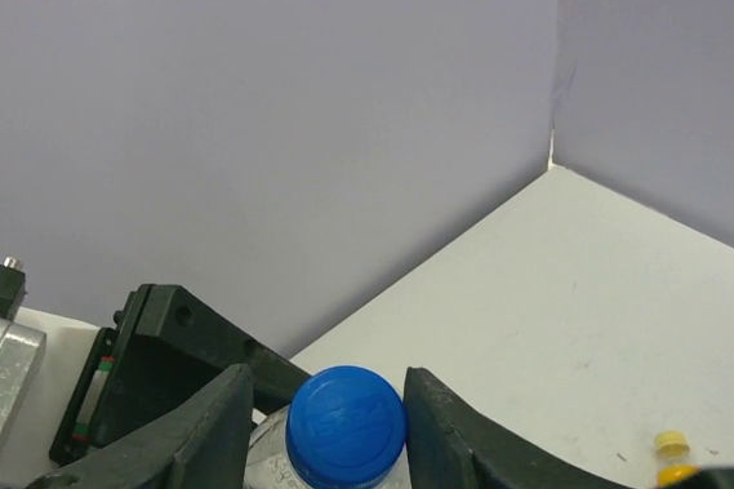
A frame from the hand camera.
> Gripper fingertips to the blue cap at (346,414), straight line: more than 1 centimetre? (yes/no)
yes
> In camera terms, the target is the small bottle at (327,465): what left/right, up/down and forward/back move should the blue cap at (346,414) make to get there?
left 0.4 centimetres, then down 1.1 centimetres, then back 0.3 centimetres
